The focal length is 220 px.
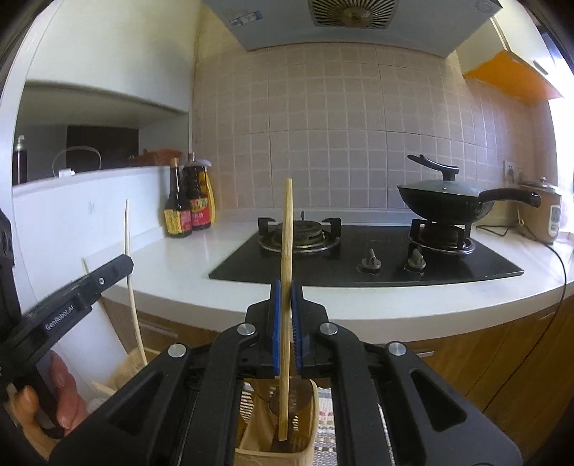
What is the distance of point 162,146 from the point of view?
85.4 centimetres

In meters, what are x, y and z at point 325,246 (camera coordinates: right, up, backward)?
(0.096, -0.032, -0.540)

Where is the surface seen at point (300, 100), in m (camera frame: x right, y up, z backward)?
(0.056, 0.511, -0.741)

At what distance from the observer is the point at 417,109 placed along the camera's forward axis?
0.659m

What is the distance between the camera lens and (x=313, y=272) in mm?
416

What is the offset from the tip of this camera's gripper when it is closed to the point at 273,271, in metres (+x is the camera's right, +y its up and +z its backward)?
(-0.025, -0.038, -0.296)

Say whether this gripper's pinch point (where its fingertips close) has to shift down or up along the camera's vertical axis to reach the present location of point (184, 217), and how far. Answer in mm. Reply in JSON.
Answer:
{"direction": "up", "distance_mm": 90}

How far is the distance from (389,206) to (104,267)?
86.8 centimetres

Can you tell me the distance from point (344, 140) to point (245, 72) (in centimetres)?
50.9

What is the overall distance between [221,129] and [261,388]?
90.9 cm

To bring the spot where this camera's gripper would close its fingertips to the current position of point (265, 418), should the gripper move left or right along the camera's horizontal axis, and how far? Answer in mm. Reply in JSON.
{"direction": "left", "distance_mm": 19}

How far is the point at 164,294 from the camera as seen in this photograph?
34.4 centimetres

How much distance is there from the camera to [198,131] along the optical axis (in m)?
0.839

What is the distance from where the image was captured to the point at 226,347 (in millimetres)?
67

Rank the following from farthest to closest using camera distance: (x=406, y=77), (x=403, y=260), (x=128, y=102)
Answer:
(x=406, y=77) → (x=128, y=102) → (x=403, y=260)

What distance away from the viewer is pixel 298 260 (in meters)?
0.478

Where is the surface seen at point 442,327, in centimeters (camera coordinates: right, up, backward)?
(24.0, -14.4, -25.3)

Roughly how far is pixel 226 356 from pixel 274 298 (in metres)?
0.042

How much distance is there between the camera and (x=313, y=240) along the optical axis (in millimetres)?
555

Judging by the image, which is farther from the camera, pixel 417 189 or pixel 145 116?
pixel 145 116

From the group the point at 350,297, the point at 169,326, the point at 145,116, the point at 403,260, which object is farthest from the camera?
the point at 145,116

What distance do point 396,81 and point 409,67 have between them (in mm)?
110

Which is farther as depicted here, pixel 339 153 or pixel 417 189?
pixel 339 153

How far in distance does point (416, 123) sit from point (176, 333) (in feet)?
3.314

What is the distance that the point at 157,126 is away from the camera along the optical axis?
0.833 meters

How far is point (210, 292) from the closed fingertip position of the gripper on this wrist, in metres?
0.271

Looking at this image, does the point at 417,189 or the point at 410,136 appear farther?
the point at 410,136
